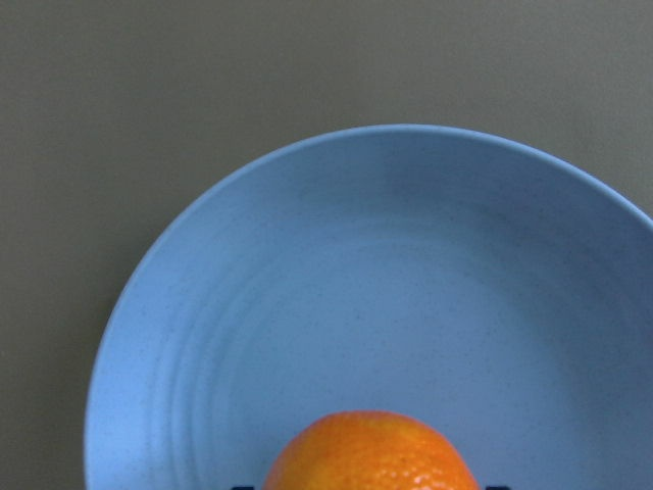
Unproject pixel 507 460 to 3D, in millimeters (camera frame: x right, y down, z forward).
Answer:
(67, 81, 175)

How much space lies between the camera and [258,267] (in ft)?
0.621

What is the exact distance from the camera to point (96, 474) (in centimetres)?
17.6

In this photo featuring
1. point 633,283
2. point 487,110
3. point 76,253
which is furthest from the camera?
point 76,253

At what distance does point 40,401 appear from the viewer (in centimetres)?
21.7

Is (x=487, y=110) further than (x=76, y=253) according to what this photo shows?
No

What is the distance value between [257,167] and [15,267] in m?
0.140

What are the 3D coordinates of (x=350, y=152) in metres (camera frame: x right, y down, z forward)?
(0.008, -0.033, 0.169)

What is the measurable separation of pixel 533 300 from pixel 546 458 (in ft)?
0.190

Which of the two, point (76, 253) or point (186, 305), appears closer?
point (186, 305)

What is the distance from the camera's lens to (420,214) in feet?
0.597

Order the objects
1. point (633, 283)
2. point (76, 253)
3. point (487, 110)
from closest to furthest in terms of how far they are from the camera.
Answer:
point (633, 283), point (487, 110), point (76, 253)

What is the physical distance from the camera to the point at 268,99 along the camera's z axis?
0.204 metres

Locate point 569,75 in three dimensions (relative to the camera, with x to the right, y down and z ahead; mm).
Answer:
(93, -65, 181)

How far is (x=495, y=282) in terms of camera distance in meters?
0.180

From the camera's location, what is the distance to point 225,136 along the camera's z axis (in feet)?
0.678

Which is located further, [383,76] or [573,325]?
[383,76]

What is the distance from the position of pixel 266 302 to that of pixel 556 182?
11.7 centimetres

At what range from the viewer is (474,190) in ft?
0.568

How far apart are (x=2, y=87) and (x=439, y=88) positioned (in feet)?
0.688

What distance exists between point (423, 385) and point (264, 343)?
0.214 feet

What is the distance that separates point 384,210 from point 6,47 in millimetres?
206

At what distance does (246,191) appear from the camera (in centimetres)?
17.4
